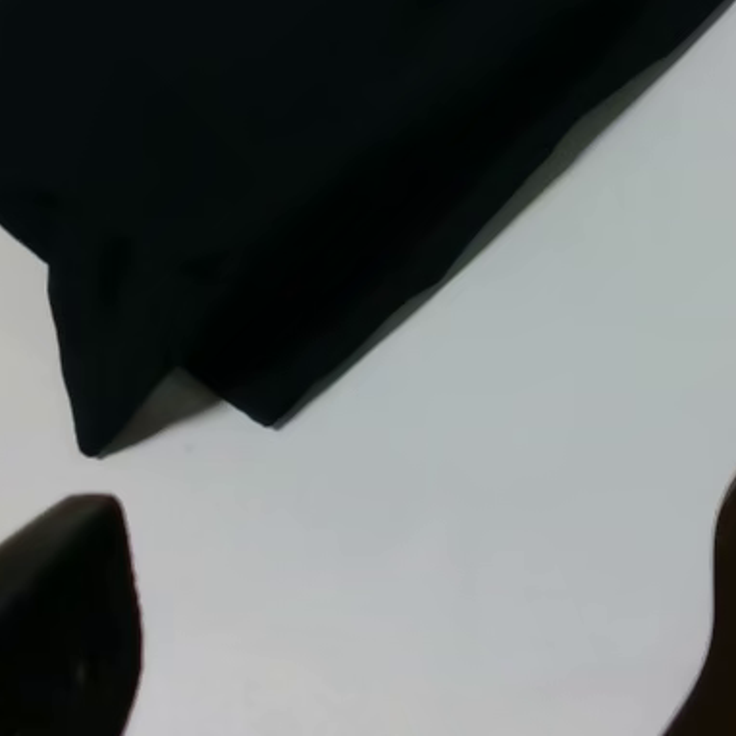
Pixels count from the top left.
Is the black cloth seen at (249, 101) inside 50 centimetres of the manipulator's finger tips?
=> yes
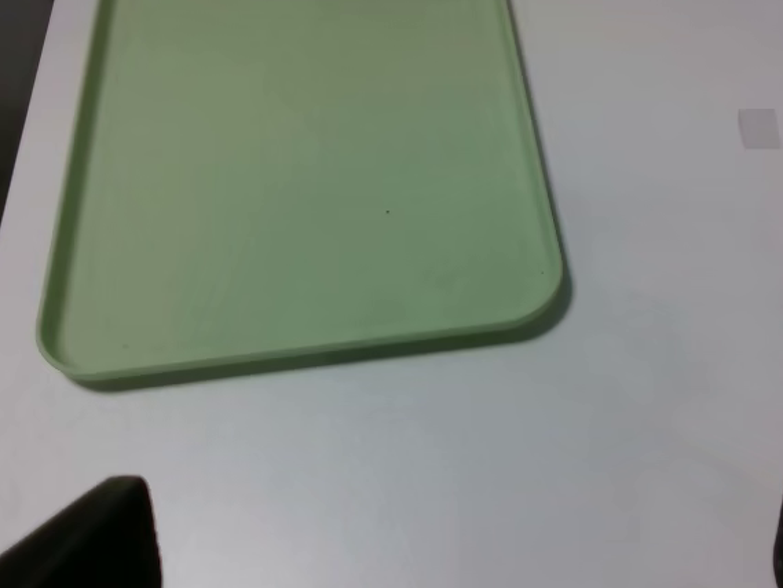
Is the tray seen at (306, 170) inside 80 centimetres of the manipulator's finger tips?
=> yes
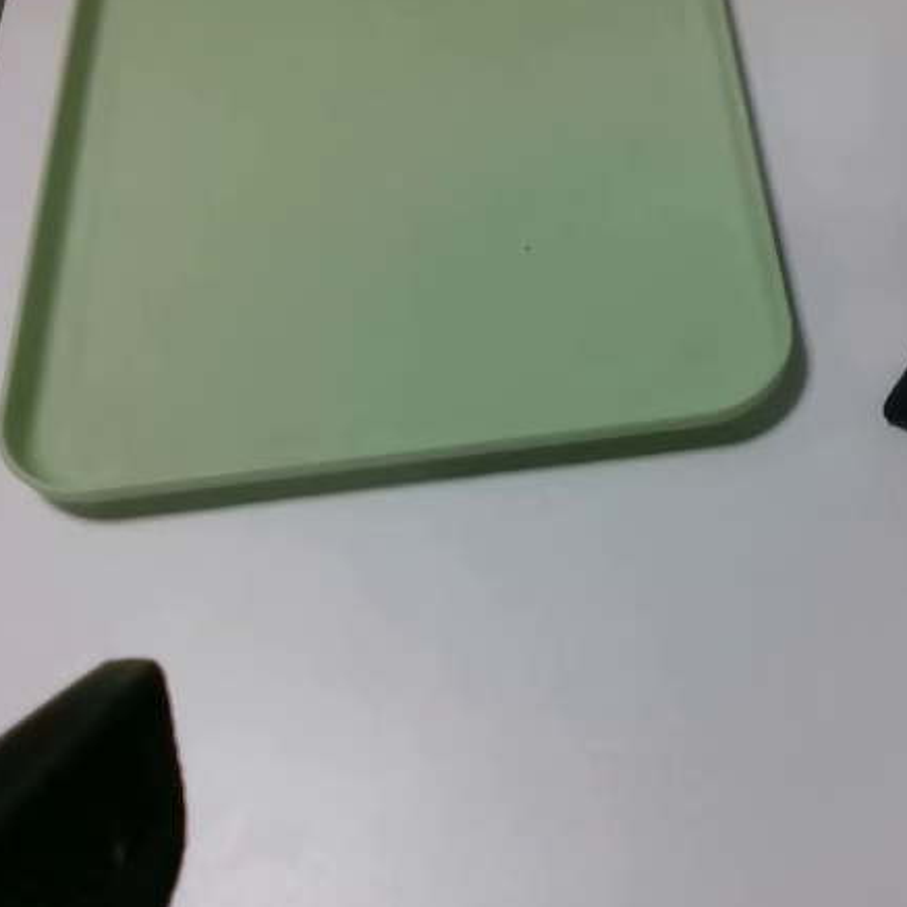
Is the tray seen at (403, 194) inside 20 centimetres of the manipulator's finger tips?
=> no
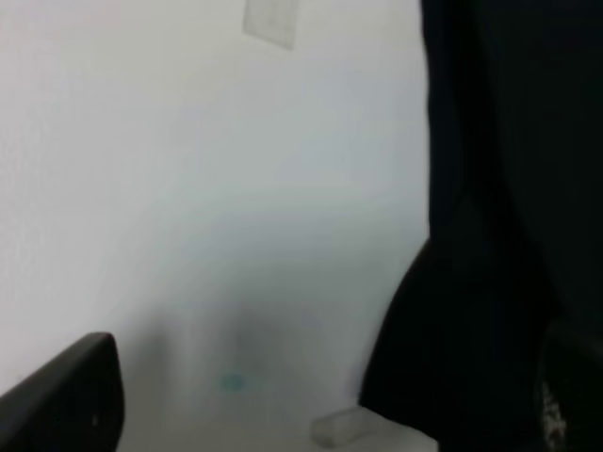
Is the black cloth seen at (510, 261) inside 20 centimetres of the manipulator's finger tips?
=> yes
